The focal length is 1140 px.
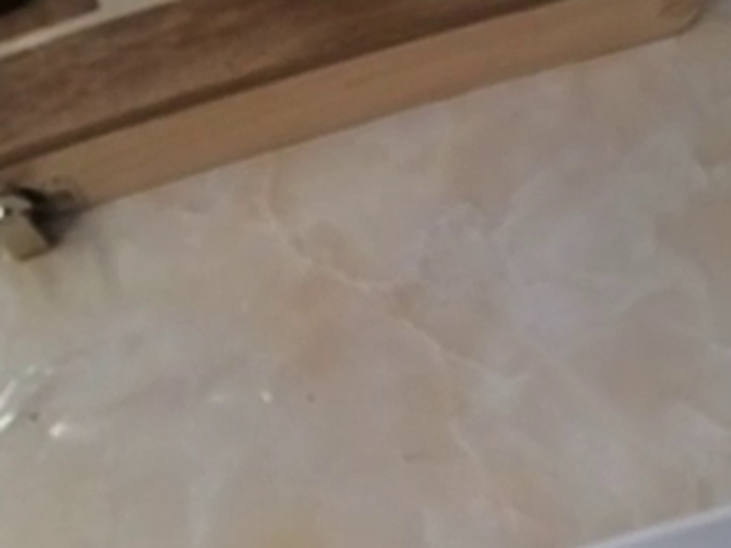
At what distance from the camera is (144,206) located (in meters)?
0.225

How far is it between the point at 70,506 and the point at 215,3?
9.7 centimetres

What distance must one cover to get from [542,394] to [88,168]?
9.5cm

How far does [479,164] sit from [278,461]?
0.069 m

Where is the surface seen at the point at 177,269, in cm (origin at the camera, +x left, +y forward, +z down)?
(3.6, 21.8, -0.1)

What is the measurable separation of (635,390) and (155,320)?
0.090 m

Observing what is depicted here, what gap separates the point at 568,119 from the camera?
222 mm

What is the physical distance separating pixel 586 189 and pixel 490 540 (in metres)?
0.070

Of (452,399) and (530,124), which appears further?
(530,124)

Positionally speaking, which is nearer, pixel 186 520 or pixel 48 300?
pixel 186 520

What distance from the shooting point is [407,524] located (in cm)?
19.3

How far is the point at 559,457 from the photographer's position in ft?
0.638

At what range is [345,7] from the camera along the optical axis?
0.209 metres

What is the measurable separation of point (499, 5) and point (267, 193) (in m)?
0.057

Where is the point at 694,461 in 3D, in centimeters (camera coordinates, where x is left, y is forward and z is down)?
(-5.7, 19.1, 3.2)

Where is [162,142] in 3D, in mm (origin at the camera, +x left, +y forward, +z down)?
(38, 214, -25)

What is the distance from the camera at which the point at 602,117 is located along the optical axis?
0.726 feet

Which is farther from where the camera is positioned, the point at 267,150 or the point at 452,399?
the point at 267,150

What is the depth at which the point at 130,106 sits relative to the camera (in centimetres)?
20.6

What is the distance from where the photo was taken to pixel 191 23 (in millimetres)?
212

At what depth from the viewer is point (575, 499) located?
19.1 cm
